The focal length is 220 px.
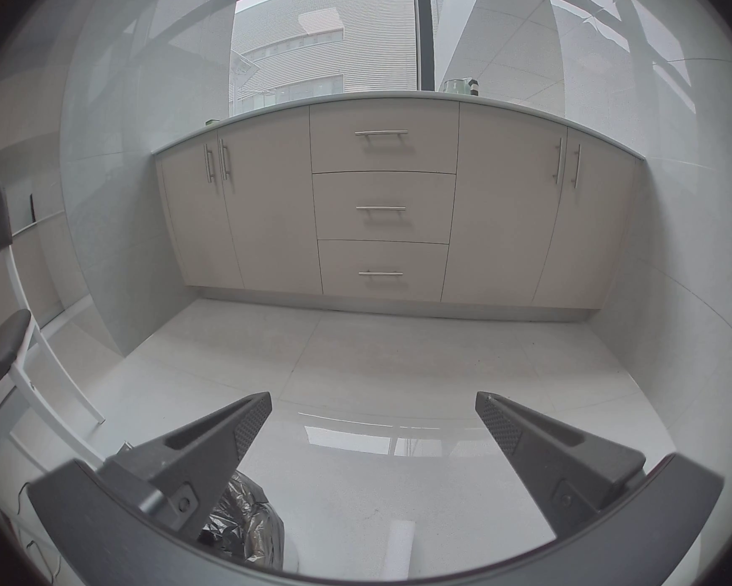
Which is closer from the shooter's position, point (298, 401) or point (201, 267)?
point (298, 401)

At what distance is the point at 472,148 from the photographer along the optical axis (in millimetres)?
521

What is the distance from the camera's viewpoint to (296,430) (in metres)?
0.479

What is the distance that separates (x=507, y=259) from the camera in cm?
66.1

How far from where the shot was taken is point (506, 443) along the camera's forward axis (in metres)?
0.064

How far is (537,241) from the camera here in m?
0.609

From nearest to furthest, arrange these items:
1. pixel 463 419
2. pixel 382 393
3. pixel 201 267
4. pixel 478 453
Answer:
pixel 478 453 < pixel 463 419 < pixel 382 393 < pixel 201 267

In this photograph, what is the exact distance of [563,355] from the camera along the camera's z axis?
2.077 feet

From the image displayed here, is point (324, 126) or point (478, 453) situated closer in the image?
point (478, 453)

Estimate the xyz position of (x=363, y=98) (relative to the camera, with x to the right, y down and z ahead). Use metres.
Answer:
(-0.008, -0.562, 0.494)

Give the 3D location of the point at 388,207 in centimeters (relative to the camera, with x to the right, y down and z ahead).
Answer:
(7.0, -26.6, 64.5)

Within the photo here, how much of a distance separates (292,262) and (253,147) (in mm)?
435

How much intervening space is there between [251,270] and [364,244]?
0.496 meters

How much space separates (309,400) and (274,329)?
14.83 inches

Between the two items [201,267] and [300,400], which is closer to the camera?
[300,400]

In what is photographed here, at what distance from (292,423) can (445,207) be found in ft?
2.458

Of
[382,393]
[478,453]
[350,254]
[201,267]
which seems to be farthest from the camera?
[201,267]

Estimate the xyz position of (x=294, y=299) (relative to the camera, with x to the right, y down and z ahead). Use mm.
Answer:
(-318, 32, 940)

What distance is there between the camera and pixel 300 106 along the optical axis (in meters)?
0.525

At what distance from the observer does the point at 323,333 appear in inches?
32.20

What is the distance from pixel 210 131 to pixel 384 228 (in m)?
0.750

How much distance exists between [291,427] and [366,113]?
880 mm

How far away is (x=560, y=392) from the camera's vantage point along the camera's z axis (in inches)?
19.84
